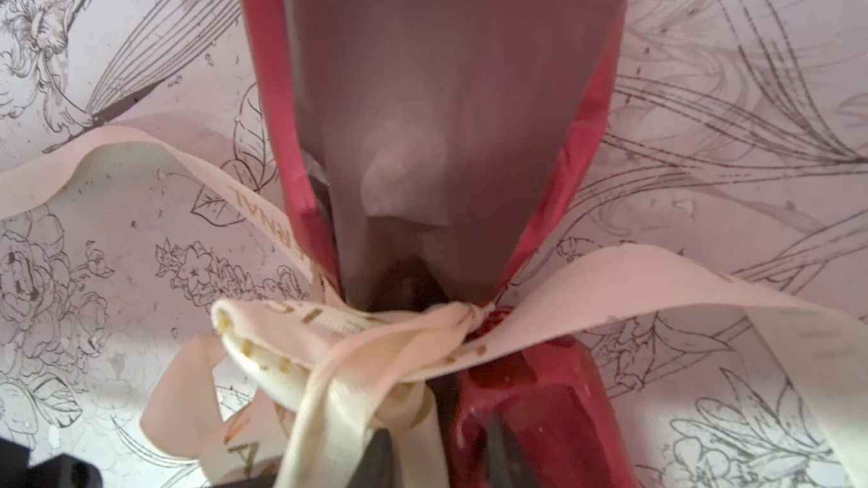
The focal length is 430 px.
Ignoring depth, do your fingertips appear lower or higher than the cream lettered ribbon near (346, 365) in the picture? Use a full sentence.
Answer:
In the picture, the fingertips appear lower than the cream lettered ribbon near (346, 365).
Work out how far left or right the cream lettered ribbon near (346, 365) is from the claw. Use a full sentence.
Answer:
The horizontal offset in the image from the tool tip to the cream lettered ribbon near (346, 365) is 1.7 cm to the left.
